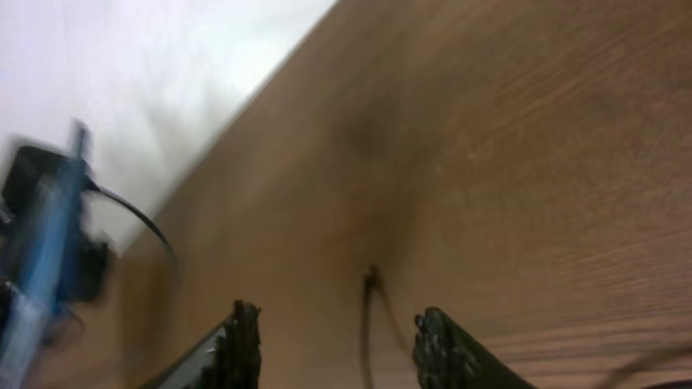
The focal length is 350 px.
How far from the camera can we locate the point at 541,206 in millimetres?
241

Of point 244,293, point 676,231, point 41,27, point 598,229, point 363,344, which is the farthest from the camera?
point 244,293

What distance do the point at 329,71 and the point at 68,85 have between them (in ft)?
1.073

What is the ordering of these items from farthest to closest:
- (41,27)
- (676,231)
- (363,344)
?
(41,27), (363,344), (676,231)

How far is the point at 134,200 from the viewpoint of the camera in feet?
2.391

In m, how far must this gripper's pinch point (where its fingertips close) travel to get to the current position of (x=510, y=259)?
0.198

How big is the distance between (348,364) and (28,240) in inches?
10.92

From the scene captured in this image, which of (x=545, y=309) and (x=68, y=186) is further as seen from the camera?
(x=545, y=309)

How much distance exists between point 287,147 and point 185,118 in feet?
0.648

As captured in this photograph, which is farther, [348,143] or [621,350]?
[348,143]

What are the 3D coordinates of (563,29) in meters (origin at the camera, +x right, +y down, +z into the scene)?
(0.154, -0.114, 0.243)

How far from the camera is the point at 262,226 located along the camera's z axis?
1.572ft

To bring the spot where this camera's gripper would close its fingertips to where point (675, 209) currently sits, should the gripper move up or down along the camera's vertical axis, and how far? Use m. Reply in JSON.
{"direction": "up", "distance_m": 0.026}

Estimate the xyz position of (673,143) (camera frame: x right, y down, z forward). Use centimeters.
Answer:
(18.7, -2.8, 19.7)

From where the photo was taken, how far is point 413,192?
315mm

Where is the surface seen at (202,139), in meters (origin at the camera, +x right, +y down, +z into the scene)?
(-0.239, -0.091, 0.598)

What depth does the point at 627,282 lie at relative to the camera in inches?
8.06

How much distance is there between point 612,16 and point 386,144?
0.189m

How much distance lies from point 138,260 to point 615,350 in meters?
0.900

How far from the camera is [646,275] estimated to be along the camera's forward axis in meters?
0.199

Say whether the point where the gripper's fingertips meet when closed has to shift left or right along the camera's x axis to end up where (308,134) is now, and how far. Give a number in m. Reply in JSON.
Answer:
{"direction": "left", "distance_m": 0.041}

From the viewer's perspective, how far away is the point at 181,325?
628 millimetres

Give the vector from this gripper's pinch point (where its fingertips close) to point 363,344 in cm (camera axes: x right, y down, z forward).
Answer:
(2.0, 11.0, 24.2)

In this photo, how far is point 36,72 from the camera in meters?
0.408

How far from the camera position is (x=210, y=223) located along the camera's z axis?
58.7 cm

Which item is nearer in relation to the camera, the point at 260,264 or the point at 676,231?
the point at 676,231
